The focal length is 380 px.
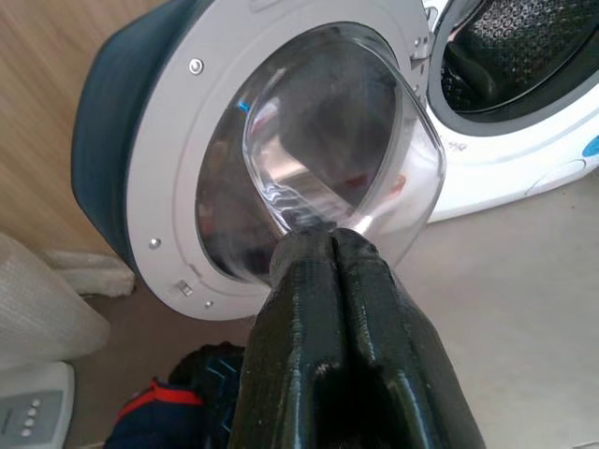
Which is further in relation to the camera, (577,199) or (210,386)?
(577,199)

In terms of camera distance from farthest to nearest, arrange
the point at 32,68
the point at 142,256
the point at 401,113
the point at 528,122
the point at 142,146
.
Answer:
the point at 528,122, the point at 32,68, the point at 401,113, the point at 142,256, the point at 142,146

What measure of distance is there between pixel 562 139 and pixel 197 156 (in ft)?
2.27

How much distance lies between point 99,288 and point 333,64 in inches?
31.52

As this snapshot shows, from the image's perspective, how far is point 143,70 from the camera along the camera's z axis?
0.884ft

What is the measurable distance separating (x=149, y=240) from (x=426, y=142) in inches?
12.56

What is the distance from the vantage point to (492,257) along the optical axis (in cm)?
83.4

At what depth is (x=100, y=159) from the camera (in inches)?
11.48

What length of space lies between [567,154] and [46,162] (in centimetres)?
99.1

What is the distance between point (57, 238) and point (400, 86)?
820 mm

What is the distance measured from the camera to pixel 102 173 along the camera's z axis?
0.30 metres

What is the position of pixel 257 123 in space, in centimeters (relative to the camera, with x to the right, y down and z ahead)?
(-4.0, -8.7, 33.4)

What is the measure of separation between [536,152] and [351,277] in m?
0.79

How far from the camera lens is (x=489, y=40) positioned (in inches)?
33.73

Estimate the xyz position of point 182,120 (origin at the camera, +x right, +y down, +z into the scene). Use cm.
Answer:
(-9.5, -8.0, 29.7)

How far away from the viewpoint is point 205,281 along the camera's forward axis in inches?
16.71

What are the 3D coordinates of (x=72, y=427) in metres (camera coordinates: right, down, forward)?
(-0.471, 0.419, 0.775)

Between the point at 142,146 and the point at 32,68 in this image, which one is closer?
the point at 142,146

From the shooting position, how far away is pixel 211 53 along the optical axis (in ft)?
0.94

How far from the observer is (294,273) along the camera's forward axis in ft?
0.22

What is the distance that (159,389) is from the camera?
0.47 metres

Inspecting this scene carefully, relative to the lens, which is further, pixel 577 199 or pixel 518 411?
pixel 577 199

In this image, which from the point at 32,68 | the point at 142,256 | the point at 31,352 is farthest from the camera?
the point at 31,352
